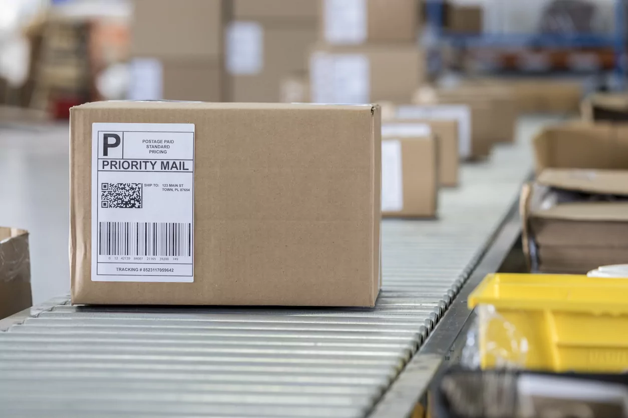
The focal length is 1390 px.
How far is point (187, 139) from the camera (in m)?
1.339
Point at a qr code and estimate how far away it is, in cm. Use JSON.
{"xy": [121, 195], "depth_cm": 134.9}
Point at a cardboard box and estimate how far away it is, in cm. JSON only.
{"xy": [226, 204], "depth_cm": 134.6}
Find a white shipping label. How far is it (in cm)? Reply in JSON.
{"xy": [142, 202], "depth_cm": 134.8}
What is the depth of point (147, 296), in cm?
136.3
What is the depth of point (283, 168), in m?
1.340
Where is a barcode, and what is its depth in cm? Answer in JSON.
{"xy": [144, 238], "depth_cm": 135.0}
